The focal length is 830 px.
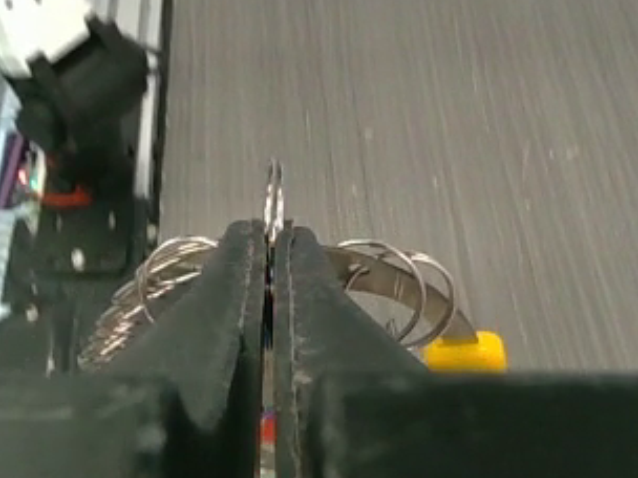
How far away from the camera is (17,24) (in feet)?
1.597

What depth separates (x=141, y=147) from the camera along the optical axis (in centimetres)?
64.7

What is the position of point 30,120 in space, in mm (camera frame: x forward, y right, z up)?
(536, -192, 79)

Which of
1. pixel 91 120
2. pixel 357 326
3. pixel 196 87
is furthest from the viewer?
pixel 196 87

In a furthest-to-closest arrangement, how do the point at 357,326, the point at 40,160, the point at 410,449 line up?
the point at 40,160
the point at 357,326
the point at 410,449

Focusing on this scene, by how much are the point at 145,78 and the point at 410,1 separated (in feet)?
1.012

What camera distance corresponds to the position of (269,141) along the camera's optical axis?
0.669 m

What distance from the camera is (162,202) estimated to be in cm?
63.7

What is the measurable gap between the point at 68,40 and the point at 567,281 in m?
0.391

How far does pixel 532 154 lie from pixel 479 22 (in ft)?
0.496

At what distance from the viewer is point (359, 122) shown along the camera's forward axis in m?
0.683

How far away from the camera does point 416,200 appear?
2.126 feet

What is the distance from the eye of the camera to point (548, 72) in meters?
0.720

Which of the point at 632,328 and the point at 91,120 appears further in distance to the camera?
the point at 632,328

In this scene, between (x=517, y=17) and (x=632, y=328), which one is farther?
(x=517, y=17)

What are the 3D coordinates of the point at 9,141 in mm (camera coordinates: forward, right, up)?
(656, -252, 79)

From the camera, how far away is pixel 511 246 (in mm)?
631

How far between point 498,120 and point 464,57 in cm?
7.3

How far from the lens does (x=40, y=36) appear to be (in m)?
0.497

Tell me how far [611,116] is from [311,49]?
0.862 ft

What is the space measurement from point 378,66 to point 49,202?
302mm

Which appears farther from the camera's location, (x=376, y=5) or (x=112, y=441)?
(x=376, y=5)

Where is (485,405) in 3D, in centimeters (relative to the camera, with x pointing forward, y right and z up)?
(3.5, 0.7, -0.7)
